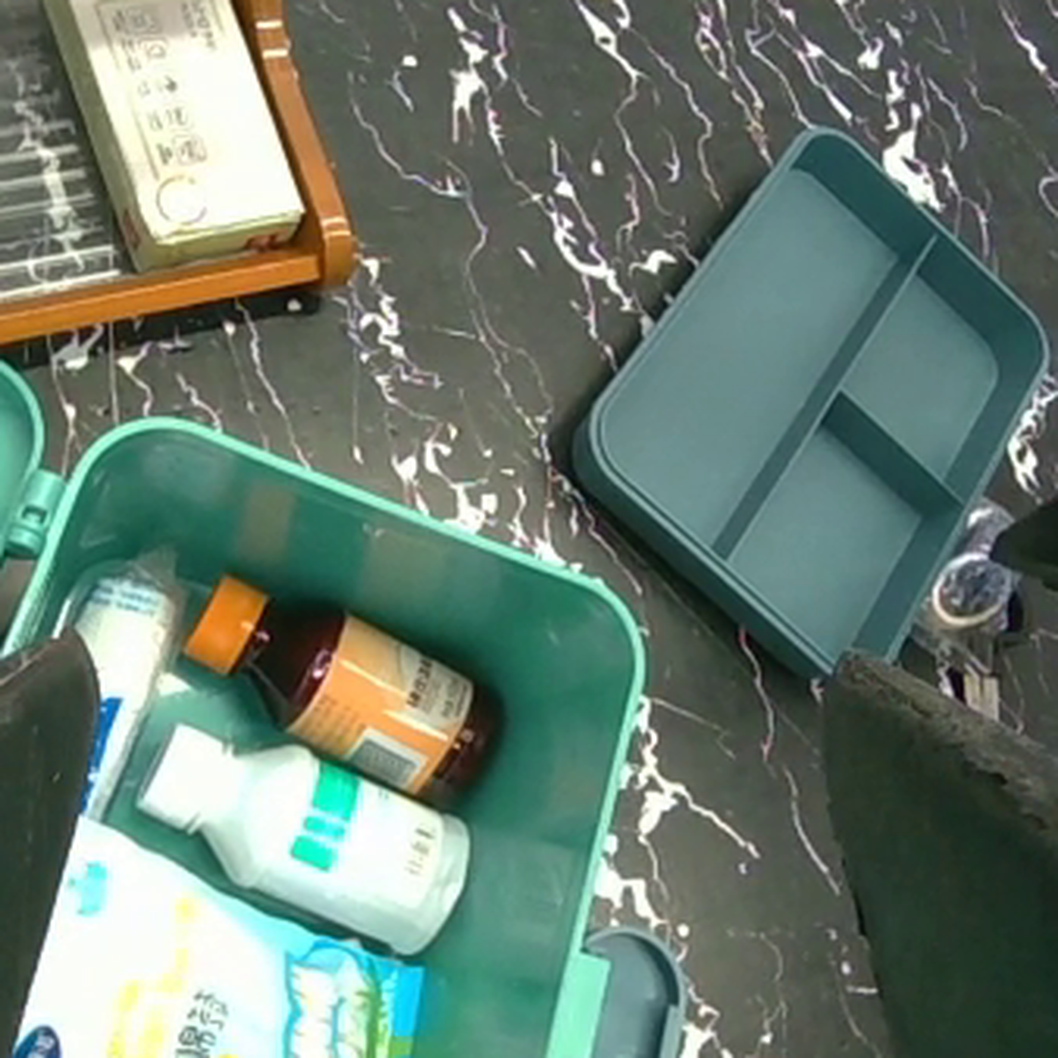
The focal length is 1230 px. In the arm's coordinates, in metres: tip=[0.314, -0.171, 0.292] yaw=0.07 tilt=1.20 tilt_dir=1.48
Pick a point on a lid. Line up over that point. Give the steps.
Lid: pixel (233, 605)
Going straight down, the gripper lands at: (153, 804)
Error right in the picture: about 0.018 m
Error up in the picture: about 0.061 m
Picture right, in the arm's axes = (cos(yaw), sin(yaw)) = (cos(0.07), sin(0.07)) = (0.998, 0.070)
Picture up, in the arm's axes = (-sin(yaw), cos(yaw)) = (-0.070, 0.998)
Move = error right * picture right + error up * picture up = 0.018 * (0.998, 0.070) + 0.061 * (-0.070, 0.998) = (0.014, 0.062) m
New position = tip + move = (0.314, -0.171) + (0.014, 0.062) = (0.328, -0.109) m
Distance to move = sqrt(0.014^2 + 0.062^2) = 0.064 m
Already lined up (within 0.02 m)? 0.064 >= 0.02, so no
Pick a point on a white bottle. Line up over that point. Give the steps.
White bottle: pixel (295, 824)
Going straight down, the gripper lands at: (153, 804)
Error right in the picture: about 0.040 m
Error up in the picture: about -0.006 m
Picture right, in the arm's axes = (cos(yaw), sin(yaw)) = (cos(0.07), sin(0.07)) = (0.998, 0.070)
Picture up, in the arm's axes = (-sin(yaw), cos(yaw)) = (-0.070, 0.998)
Move = error right * picture right + error up * picture up = 0.040 * (0.998, 0.070) + (-0.006) * (-0.070, 0.998) = (0.040, -0.003) m
New position = tip + move = (0.314, -0.171) + (0.040, -0.003) = (0.354, -0.174) m
Distance to move = sqrt(0.040^2 + (-0.003)^2) = 0.040 m
Already lined up (within 0.02 m)? 0.040 >= 0.02, so no
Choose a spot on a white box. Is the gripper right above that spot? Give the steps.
White box: pixel (158, 57)
Going straight down, the gripper lands at: (153, 804)
Error right in the picture: about -0.021 m
Error up in the picture: about 0.245 m
Picture right, in the arm's axes = (cos(yaw), sin(yaw)) = (cos(0.07), sin(0.07)) = (0.998, 0.070)
Picture up, in the arm's axes = (-sin(yaw), cos(yaw)) = (-0.070, 0.998)
Move = error right * picture right + error up * picture up = -0.021 * (0.998, 0.070) + 0.245 * (-0.070, 0.998) = (-0.038, 0.243) m
New position = tip + move = (0.314, -0.171) + (-0.038, 0.243) = (0.276, 0.072) m
Distance to move = sqrt((-0.038)^2 + 0.243^2) = 0.246 m
Lined up (within 0.02 m)? 0.246 >= 0.02, so no
